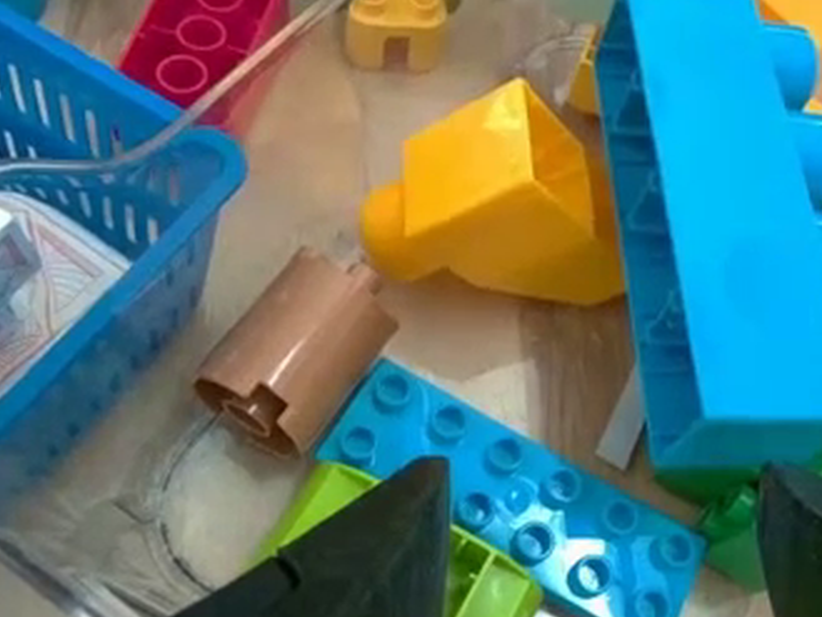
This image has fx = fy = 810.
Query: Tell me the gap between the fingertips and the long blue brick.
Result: I'd put it at 97 millimeters.
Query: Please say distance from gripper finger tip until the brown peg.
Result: That's about 102 millimeters.
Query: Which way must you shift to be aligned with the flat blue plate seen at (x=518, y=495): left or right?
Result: The flat blue plate? left.
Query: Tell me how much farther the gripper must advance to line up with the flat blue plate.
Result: 81 millimeters in the pointing direction.
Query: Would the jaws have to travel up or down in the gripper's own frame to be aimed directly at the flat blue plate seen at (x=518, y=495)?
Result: It's down.
